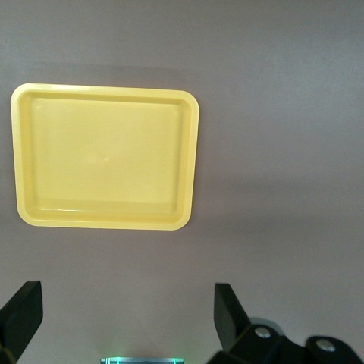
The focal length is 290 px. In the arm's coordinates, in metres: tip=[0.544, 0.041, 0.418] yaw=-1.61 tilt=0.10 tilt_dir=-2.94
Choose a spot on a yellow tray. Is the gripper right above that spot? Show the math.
Yellow tray: pixel (104, 155)
Spot straight below the gripper: (138, 168)
Error right in the image ≈ -0.064 m
Error up in the image ≈ 0.027 m
Image right, in the arm's axes = (cos(yaw), sin(yaw)) = (cos(-1.61), sin(-1.61)) = (-0.039, -0.999)
Image up, in the arm's axes = (-sin(yaw), cos(yaw)) = (0.999, -0.039)
Move = error right × image right + error up × image up = -0.064 × (-0.039, -0.999) + 0.027 × (0.999, -0.039) = (0.029, 0.063) m
New position = tip + move = (0.544, 0.041) + (0.029, 0.063) = (0.573, 0.104) m
Length of the move = √(0.029² + 0.063²) = 0.069 m
Lined up (within 0.02 m)? 0.069 ≥ 0.02, so no
